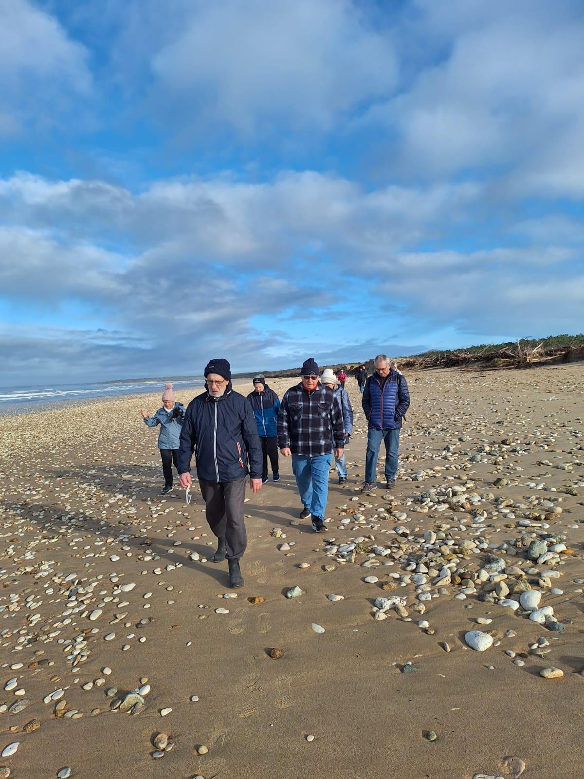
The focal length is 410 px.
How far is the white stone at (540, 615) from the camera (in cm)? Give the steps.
Edge pixels: (529, 619), (553, 609)
Physical size ≈ 25.6 cm
Apparent size = √((553 - 529)² + (619 - 609)²) = 26 px
Depth = focal length · physical size / apparent size = 410 · 25.6 / 26 = 403.7 cm
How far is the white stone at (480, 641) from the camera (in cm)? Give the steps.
Edge pixels: (464, 640), (493, 640)
Physical size ≈ 26.7 cm
Apparent size = 493 - 464 = 29 px
Depth = focal length · physical size / apparent size = 410 · 26.7 / 29 = 377.5 cm
